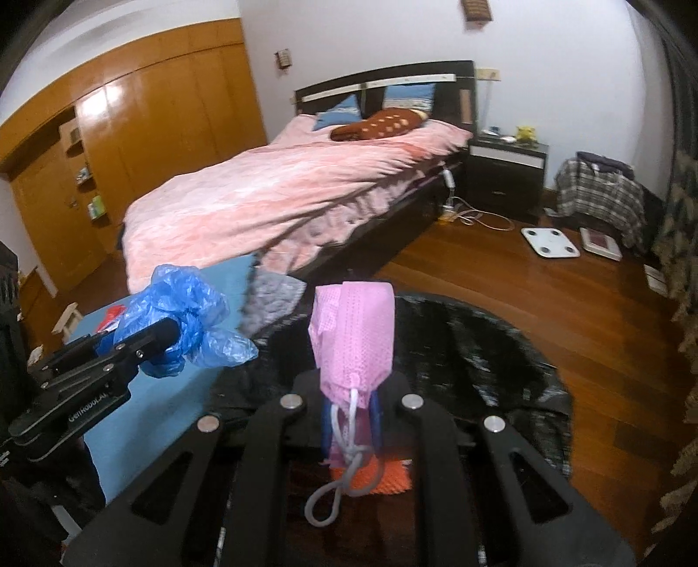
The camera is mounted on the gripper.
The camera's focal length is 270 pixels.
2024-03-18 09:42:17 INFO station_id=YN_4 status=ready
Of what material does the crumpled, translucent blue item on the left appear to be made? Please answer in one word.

Plastic

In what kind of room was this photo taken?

The photo was taken in a bedroom.

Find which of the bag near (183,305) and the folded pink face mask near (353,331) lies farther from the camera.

the bag

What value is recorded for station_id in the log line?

YN_4

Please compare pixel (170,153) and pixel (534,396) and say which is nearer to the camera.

pixel (534,396)

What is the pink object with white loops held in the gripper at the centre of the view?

A face mask

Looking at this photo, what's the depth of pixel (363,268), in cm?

112.6 centimeters

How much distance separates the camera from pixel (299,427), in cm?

7.1 centimeters

